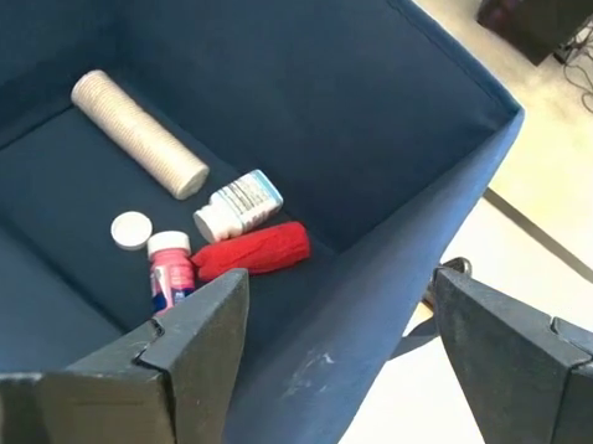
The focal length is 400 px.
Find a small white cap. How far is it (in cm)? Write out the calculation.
Pixel: (130, 228)
Endpoints: (117, 244), (145, 216)
Size in pixels = sqrt((145 - 117)^2 + (244 - 216)^2) = 40 px
Actual size: about 3.7 cm
Depth = focal length * actual size / size in pixels = 400 * 3.7 / 40 = 37.0 cm
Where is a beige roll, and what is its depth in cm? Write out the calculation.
Pixel: (158, 150)
Endpoints: (81, 80), (199, 189)
Size in pixels = sqrt((199 - 81)^2 + (189 - 80)^2) = 161 px
Actual size: about 16.6 cm
Depth = focal length * actual size / size in pixels = 400 * 16.6 / 161 = 41.2 cm
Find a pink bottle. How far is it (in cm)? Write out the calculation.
Pixel: (169, 242)
Endpoints: (150, 273), (193, 268)
Size in pixels = sqrt((193 - 150)^2 + (273 - 268)^2) = 43 px
Actual size: about 3.8 cm
Depth = focal length * actual size / size in pixels = 400 * 3.8 / 43 = 35.3 cm
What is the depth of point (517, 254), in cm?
167.1
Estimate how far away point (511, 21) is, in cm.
226.0
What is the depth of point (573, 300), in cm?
163.9
